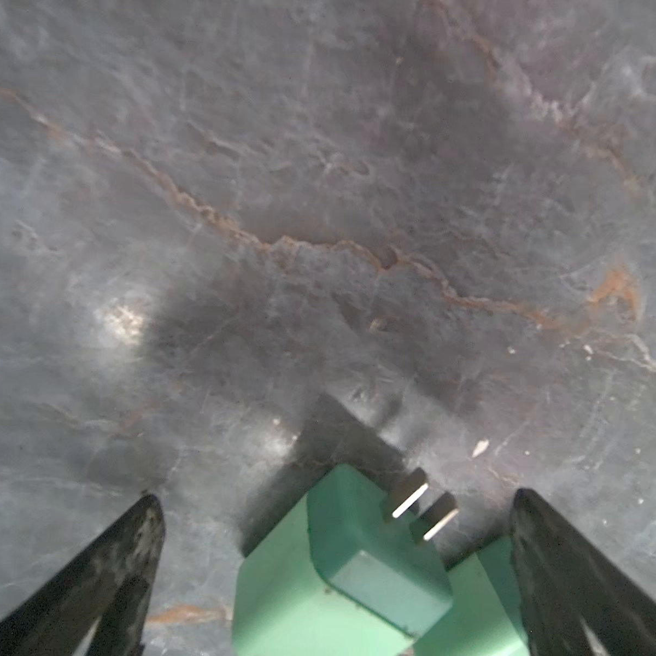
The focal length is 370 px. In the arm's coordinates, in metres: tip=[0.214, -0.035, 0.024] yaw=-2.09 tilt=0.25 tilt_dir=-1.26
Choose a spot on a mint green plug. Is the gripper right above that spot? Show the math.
Mint green plug: at (329, 568)
Spot straight below the gripper: (329, 528)
Error right in the image ≈ -0.001 m
Error up in the image ≈ -0.002 m
Image right, in the arm's axes = (cos(yaw), sin(yaw)) = (cos(-2.09), sin(-2.09)) = (-0.496, -0.868)
Image up, in the arm's axes = (-sin(yaw), cos(yaw)) = (0.868, -0.496)
Move = error right × image right + error up × image up = -0.001 × (-0.496, -0.868) + (-0.002) × (0.868, -0.496) = (-0.001, 0.002) m
Target = tip + move = (0.214, -0.035) + (-0.001, 0.002) = (0.213, -0.033) m
Length of the move = √((-0.001)² + 0.002²) = 0.002 m
Lined up (within 0.02 m)? 0.002 < 0.02, so yes
